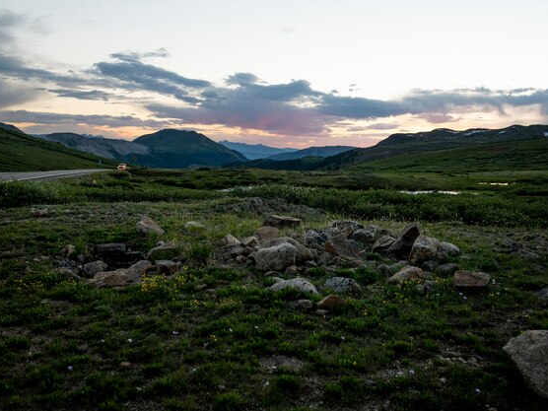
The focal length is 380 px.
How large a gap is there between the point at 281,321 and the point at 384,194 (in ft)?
117

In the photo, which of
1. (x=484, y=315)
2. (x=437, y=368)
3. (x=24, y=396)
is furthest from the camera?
(x=484, y=315)

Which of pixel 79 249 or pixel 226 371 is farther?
pixel 79 249

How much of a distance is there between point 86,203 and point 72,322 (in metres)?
21.2

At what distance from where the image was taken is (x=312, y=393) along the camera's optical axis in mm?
8412

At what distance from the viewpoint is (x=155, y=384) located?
838 cm

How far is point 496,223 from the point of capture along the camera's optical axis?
33.7 m

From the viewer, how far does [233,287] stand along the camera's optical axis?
13791 millimetres

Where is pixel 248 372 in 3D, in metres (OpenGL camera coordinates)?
(-0.58, -3.90, -8.97)

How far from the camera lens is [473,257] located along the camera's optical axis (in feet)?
61.9

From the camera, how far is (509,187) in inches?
2963

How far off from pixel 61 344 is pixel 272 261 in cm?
829

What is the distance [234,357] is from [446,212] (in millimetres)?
33779

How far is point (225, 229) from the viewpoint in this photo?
22249 mm

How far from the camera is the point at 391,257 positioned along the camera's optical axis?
61.8ft

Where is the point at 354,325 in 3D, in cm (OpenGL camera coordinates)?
(238, -357, -1126)

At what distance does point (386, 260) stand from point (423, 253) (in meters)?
1.70

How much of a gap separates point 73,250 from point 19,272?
8.55ft

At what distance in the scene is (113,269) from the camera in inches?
657

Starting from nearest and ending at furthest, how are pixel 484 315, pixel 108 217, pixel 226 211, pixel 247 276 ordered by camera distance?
pixel 484 315, pixel 247 276, pixel 108 217, pixel 226 211

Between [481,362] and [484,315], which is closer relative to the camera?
[481,362]

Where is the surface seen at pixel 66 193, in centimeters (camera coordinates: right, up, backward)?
(-1843, 104, -3468)

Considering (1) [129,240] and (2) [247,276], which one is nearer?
(2) [247,276]
